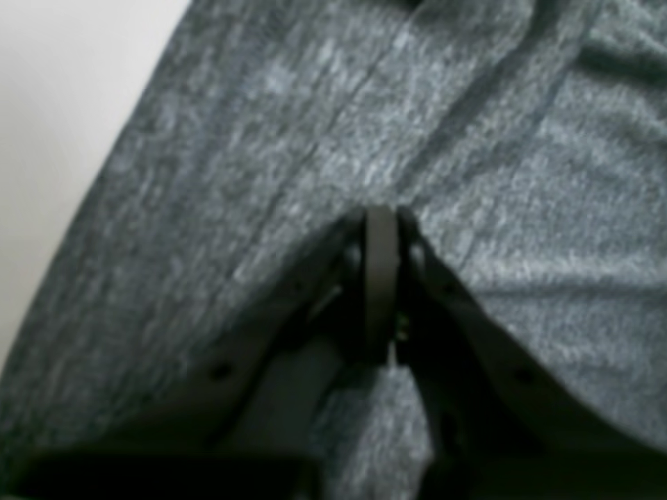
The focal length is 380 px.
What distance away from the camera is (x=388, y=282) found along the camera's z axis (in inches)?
3.92

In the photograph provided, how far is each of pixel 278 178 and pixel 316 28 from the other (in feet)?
0.146

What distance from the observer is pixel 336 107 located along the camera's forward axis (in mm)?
113

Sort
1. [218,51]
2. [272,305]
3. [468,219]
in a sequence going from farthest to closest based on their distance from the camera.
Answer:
[468,219]
[218,51]
[272,305]

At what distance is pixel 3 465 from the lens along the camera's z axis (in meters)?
0.088

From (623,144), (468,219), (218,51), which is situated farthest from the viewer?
(623,144)

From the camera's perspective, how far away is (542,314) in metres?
0.143

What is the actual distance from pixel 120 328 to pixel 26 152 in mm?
44

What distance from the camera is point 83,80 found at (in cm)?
9.2

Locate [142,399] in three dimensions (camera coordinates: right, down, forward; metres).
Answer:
(-0.047, 0.037, 0.097)

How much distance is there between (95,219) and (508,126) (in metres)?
0.125

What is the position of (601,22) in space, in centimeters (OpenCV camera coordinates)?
(10.8, -9.2, 14.1)

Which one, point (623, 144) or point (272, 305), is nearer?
point (272, 305)

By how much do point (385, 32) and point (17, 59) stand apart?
9.3 centimetres

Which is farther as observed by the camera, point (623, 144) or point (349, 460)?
point (623, 144)

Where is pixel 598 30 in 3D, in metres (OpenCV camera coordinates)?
(0.107, -0.089, 0.142)

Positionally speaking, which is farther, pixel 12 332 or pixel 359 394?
pixel 359 394

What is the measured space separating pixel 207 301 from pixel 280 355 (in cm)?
3.9

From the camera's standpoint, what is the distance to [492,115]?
124mm

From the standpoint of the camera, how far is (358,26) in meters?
0.114

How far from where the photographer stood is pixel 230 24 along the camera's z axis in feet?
0.335

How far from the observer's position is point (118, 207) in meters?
0.095

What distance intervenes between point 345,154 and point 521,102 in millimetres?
67
